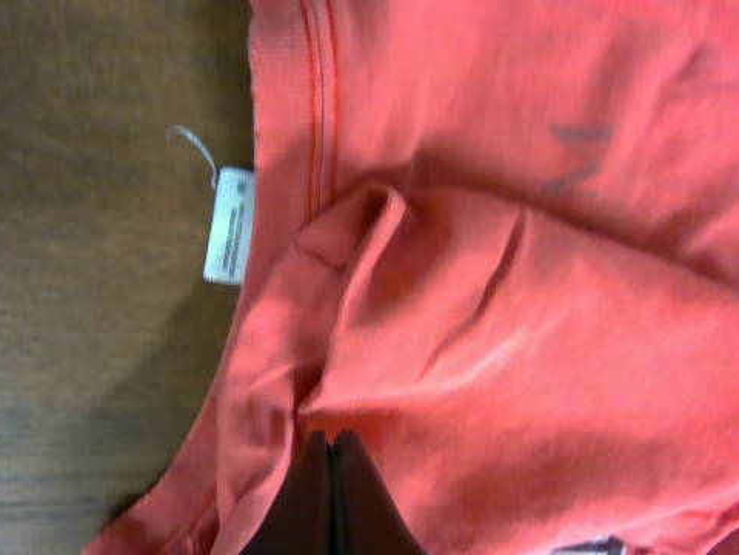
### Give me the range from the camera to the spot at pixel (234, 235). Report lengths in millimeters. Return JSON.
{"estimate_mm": 145}

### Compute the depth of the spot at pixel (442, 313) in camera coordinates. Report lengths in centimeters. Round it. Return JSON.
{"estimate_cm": 15}

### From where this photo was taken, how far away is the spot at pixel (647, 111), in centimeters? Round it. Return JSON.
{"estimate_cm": 18}

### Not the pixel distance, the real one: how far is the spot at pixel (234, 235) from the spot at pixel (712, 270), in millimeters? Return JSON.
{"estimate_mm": 184}

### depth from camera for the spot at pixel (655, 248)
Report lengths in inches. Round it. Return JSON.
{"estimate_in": 8}

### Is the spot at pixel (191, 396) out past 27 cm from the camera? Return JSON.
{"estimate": false}

